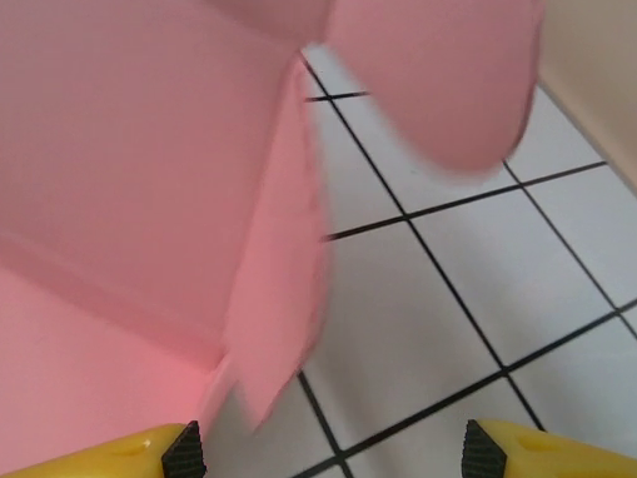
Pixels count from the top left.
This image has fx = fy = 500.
The depth at the spot at [393, 182] is 300 mm.
The depth at the spot at [362, 104] is 334 mm.
From the spot at [362, 104] to the spot at [187, 332] it is 207 mm.
The depth at the spot at [592, 122] is 406 mm.
